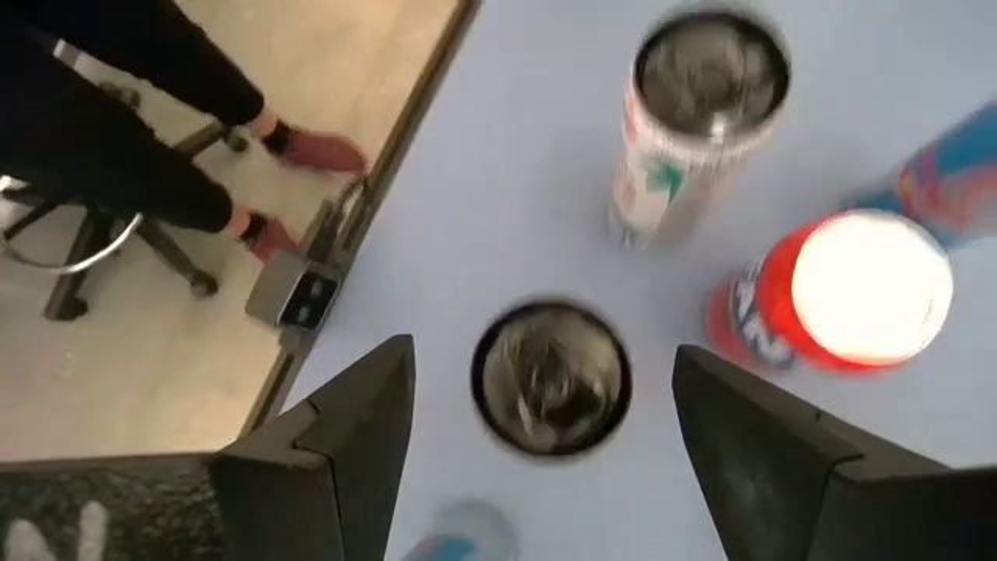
(1) Laying a cloth over one half of the frame, right or left, which half leaves the silver can at (708, 86) uncovered?
Solution: left
(2) If the silver can at (708, 86) were turned to face the slim can at (940, 189), would it be facing to the right or left in the photo?
Solution: right
(3) In the camera view, which side of the red can at (838, 303), left or right, faces away from the gripper?
Solution: right
